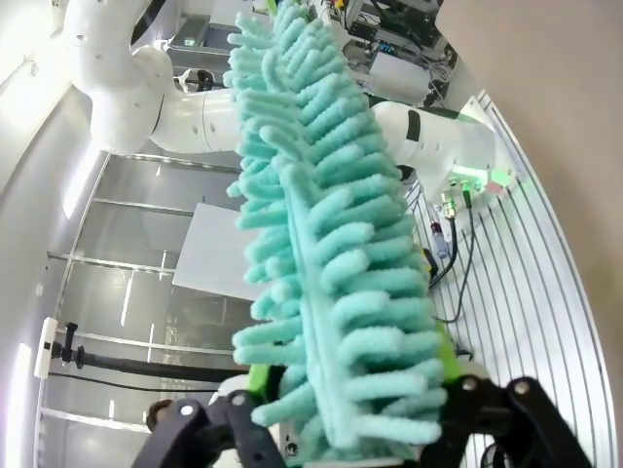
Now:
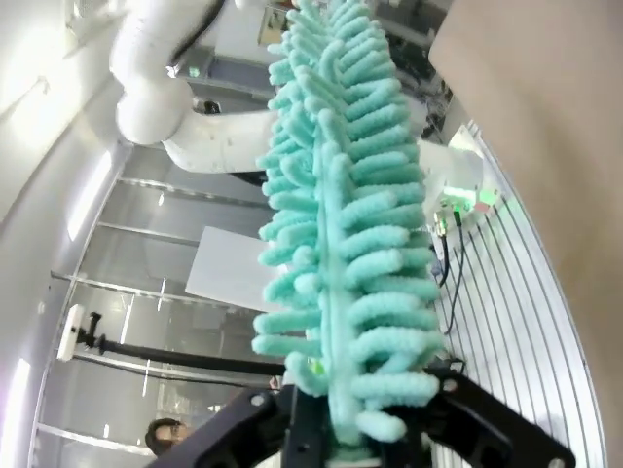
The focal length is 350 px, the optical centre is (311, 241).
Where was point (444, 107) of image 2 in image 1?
[447, 73]
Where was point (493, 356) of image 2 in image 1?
[502, 350]
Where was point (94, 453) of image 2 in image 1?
[100, 434]
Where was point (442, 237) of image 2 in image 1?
[450, 219]
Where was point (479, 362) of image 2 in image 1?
[487, 356]
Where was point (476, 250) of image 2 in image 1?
[487, 233]
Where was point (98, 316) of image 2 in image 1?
[77, 324]
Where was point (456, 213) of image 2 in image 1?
[465, 192]
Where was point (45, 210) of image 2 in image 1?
[39, 190]
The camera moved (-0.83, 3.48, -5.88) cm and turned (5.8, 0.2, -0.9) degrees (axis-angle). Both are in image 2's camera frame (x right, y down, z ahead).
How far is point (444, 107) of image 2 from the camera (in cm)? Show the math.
Match in image 1: (447, 73)
Lens distortion: too large to triangulate
Depth: about 201.3 cm
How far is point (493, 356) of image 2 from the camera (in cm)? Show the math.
Match in image 1: (502, 350)
Lens distortion: too large to triangulate
Depth: about 58.2 cm
